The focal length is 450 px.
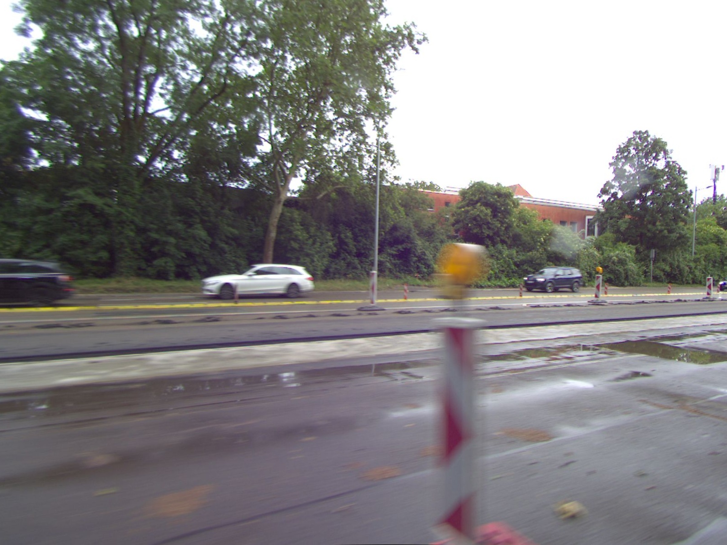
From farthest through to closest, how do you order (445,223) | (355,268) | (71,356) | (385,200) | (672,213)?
(672,213) > (445,223) > (385,200) > (355,268) > (71,356)

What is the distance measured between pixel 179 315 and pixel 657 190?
154 feet

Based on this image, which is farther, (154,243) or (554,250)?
(554,250)

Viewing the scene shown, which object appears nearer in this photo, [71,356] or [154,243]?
[71,356]

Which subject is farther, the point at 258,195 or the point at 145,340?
the point at 258,195

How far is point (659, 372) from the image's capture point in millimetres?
6462

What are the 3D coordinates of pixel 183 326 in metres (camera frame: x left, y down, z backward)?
(3.73, 1.09, -9.60)

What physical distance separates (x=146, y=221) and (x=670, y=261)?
45062 millimetres

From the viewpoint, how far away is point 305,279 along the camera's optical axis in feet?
67.2

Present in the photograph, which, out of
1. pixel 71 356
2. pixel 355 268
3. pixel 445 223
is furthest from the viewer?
pixel 445 223

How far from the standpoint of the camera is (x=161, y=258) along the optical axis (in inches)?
856

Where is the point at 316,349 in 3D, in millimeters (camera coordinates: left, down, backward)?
(838, 1331, -8083)

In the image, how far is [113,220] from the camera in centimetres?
2123

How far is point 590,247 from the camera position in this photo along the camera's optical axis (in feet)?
114

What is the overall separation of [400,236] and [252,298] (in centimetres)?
1476

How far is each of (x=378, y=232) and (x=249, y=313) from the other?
18.0 metres

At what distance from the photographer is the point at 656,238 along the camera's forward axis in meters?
41.2

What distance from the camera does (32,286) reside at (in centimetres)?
1435

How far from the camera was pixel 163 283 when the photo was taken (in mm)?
20920

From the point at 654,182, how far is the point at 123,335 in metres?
45.4

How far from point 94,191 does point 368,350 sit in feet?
61.5

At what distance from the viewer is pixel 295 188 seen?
31.3m

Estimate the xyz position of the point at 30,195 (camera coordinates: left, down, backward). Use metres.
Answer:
(13.98, -3.14, -19.89)
